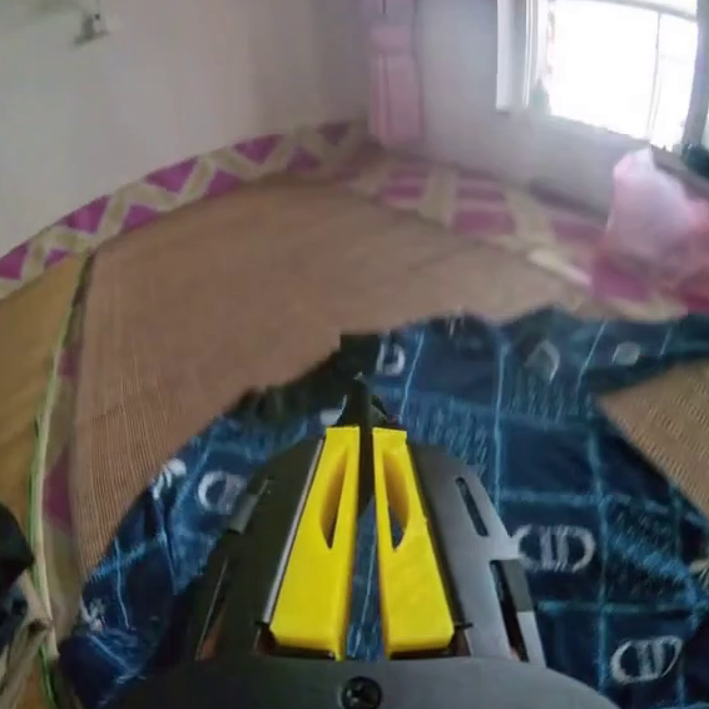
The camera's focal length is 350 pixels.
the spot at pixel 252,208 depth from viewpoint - 141.5 cm
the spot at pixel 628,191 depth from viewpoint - 78.2 cm
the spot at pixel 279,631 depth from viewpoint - 5.3 cm
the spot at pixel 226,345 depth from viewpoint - 70.8 cm
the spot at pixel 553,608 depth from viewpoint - 27.6 cm
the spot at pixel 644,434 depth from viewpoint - 43.1 cm
